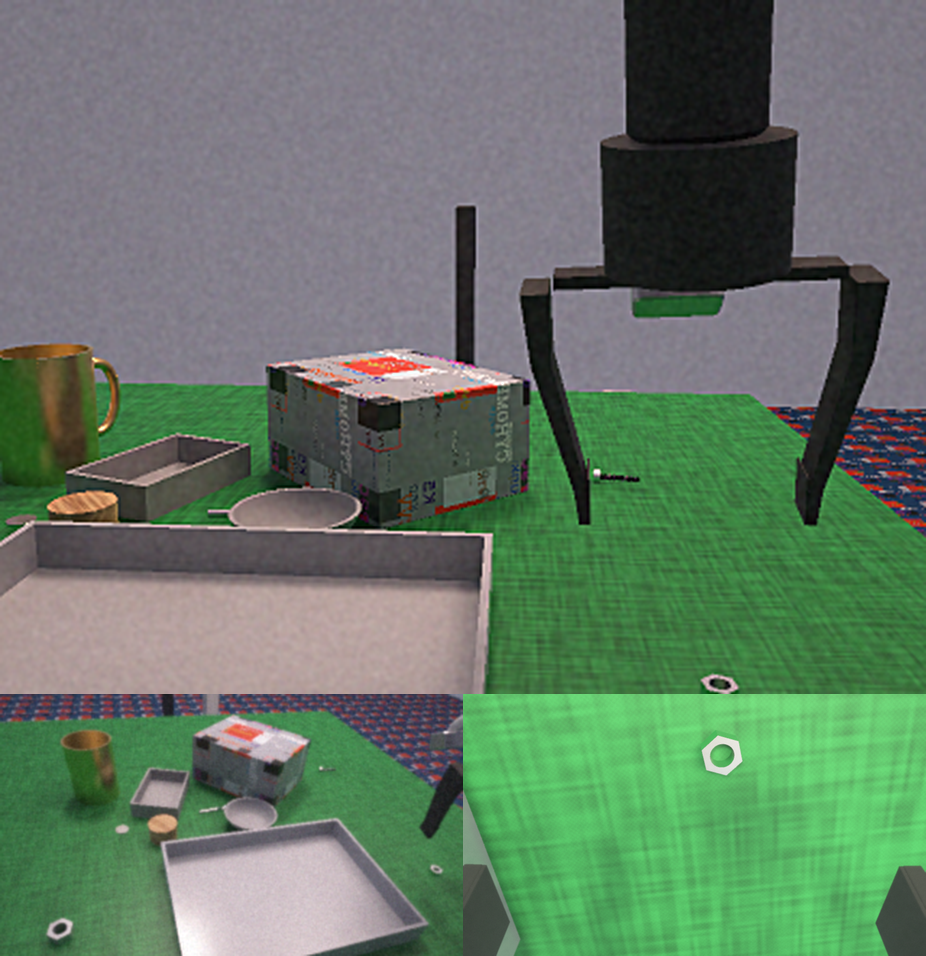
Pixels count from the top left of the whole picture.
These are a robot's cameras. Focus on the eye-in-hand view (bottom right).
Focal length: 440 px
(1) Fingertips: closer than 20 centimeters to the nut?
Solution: Yes
